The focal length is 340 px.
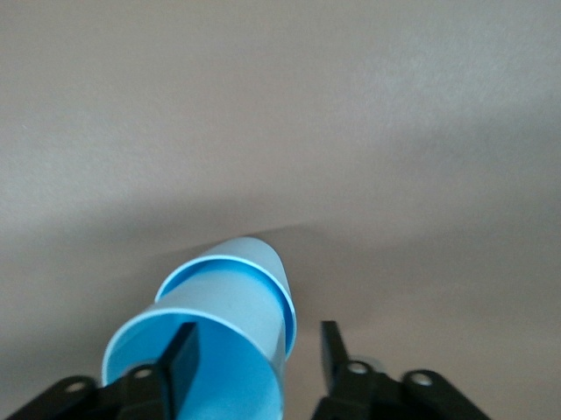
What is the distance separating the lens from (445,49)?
8.86 inches

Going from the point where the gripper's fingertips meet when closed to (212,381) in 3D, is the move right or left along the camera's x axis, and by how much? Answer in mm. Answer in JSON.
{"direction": "left", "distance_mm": 22}

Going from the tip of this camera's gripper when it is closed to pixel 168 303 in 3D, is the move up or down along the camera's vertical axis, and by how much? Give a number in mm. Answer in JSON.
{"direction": "up", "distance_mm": 22}

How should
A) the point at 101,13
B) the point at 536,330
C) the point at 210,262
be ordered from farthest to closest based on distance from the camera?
the point at 536,330, the point at 101,13, the point at 210,262

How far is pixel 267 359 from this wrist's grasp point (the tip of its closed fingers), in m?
0.043

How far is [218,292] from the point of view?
14.4cm

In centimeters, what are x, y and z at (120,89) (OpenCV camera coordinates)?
(-11.4, -8.6, 23.6)

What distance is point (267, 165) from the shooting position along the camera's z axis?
0.795 feet

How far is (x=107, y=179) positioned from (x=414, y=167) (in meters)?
0.221

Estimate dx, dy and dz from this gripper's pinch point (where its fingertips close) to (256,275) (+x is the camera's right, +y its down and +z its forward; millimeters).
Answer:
(-3, -26, 15)

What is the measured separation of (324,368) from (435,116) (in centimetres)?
18.2

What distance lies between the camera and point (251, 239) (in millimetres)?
240

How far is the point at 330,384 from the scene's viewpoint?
0.124 meters

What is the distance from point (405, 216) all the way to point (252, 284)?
135 mm

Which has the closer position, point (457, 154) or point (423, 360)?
point (457, 154)

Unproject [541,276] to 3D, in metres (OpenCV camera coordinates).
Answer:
(0.191, 0.049, 0.248)

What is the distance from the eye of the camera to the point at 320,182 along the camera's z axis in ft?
0.797

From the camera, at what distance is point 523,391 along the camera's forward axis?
10.39 inches

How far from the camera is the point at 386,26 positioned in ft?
0.737

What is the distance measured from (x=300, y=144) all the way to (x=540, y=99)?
16.6 centimetres

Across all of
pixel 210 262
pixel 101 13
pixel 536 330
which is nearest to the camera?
pixel 210 262

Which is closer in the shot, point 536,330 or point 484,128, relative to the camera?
point 484,128

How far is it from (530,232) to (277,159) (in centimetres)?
19.1

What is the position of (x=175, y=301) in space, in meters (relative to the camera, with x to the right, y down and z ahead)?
(-0.044, 0.037, 0.140)

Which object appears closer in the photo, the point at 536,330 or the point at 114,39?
the point at 114,39

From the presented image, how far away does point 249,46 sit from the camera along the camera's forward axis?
230 millimetres

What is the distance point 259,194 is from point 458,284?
6.43 inches
